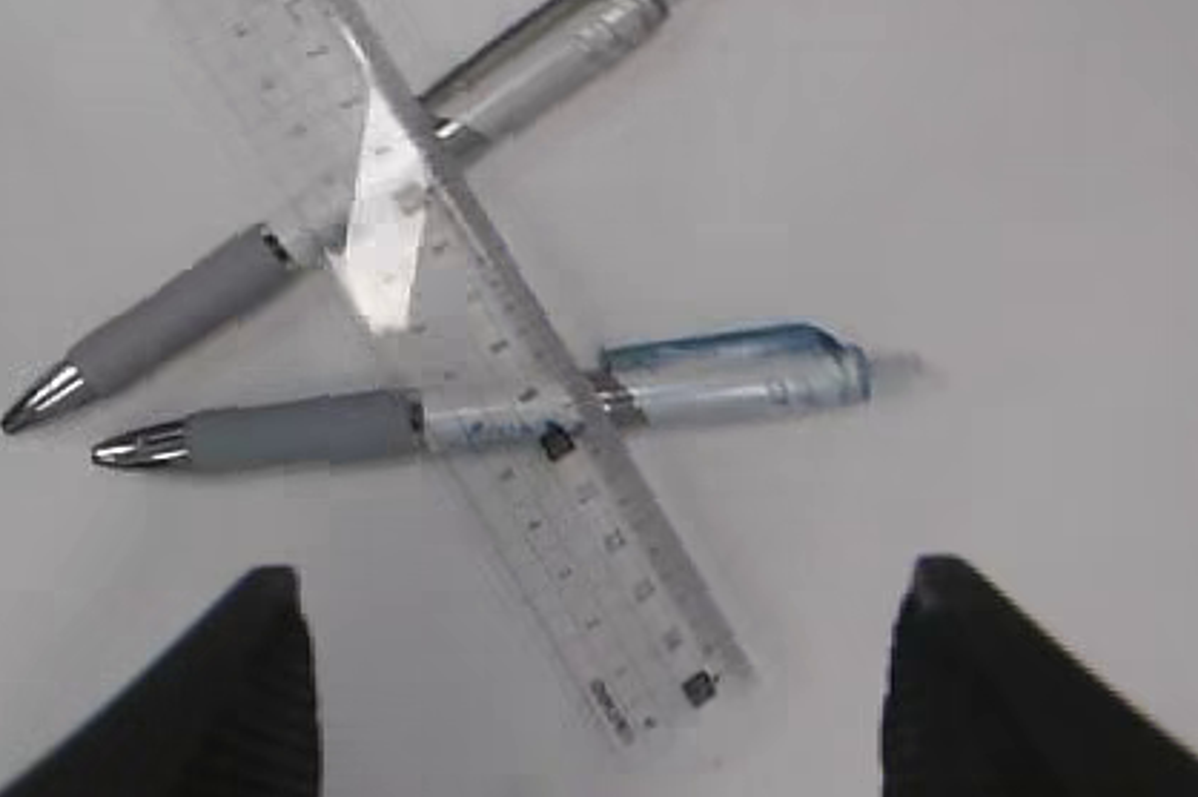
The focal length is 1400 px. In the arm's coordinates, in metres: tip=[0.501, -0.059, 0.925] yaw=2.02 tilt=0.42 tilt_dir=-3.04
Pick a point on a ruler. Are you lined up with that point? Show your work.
Ruler: at (379, 204)
Where the gripper would land: (471, 428)
Gap right in the picture ≈ -0.016 m
Gap up in the picture ≈ 0.041 m
Picture right, in the arm's axes = (cos(yaw), sin(yaw)) = (cos(2.02), sin(2.02)) = (-0.434, 0.901)
Picture up, in the arm's axes = (-sin(yaw), cos(yaw)) = (-0.901, -0.434)
Move = gap right · picture right + gap up · picture up = -0.016 · (-0.434, 0.901) + 0.041 · (-0.901, -0.434) = (-0.030, -0.032) m
New position = tip + move = (0.501, -0.059) + (-0.030, -0.032) = (0.471, -0.091) m
Distance to move = √((-0.030)² + (-0.032)²) = 0.044 m
Lined up (within 0.02 m)? 0.044 ≥ 0.02, so no
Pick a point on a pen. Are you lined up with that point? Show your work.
Pen: at (543, 58)
Where the gripper would land: (471, 428)
Gap right in the picture ≈ 0.014 m
Gap up in the picture ≈ 0.068 m
Picture right, in the arm's axes = (cos(yaw), sin(yaw)) = (cos(2.02), sin(2.02)) = (-0.434, 0.901)
Picture up, in the arm's axes = (-sin(yaw), cos(yaw)) = (-0.901, -0.434)
Move = gap right · picture right + gap up · picture up = 0.014 · (-0.434, 0.901) + 0.068 · (-0.901, -0.434) = (-0.067, -0.017) m
New position = tip + move = (0.501, -0.059) + (-0.067, -0.017) = (0.434, -0.076) m
Distance to move = √((-0.067)² + (-0.017)²) = 0.069 m
Lined up (within 0.02 m)? 0.069 ≥ 0.02, so no
